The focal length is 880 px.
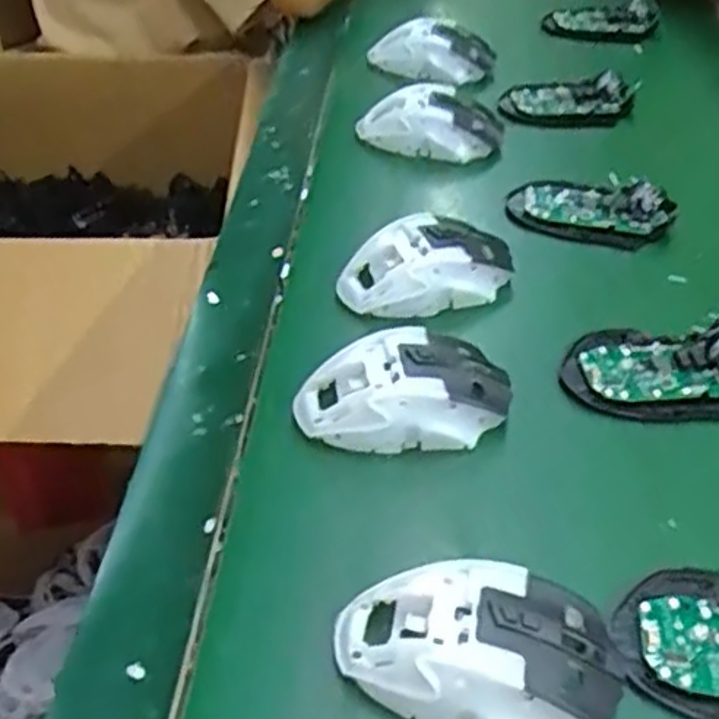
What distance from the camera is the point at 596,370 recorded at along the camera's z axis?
20.04 inches

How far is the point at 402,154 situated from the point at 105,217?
0.53 m

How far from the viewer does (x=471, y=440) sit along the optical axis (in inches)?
18.64

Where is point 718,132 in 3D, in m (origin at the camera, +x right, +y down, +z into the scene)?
(0.307, -0.194, 0.756)

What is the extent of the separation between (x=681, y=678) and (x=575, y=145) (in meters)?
0.46

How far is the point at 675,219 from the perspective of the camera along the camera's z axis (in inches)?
24.90

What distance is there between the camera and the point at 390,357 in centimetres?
47.6

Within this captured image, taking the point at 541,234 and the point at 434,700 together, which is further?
the point at 541,234

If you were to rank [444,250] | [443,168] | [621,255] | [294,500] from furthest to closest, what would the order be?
[443,168], [621,255], [444,250], [294,500]

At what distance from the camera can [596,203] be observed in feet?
2.10

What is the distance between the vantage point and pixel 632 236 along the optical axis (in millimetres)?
626

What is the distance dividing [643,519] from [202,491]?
0.731 ft

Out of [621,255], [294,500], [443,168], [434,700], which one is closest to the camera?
[434,700]

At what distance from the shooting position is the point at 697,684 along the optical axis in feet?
1.22

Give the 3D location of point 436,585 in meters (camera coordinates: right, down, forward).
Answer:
(0.032, 0.095, 0.375)

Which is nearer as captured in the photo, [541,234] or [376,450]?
[376,450]

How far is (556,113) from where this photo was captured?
756mm

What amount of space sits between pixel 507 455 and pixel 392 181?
0.30 meters

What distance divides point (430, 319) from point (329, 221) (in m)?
0.13

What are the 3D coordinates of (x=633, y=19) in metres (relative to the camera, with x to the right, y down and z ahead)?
(0.282, -0.349, 0.905)

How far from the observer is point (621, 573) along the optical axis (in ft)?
1.41

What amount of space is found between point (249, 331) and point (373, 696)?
0.24 m

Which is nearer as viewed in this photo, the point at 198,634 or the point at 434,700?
the point at 434,700
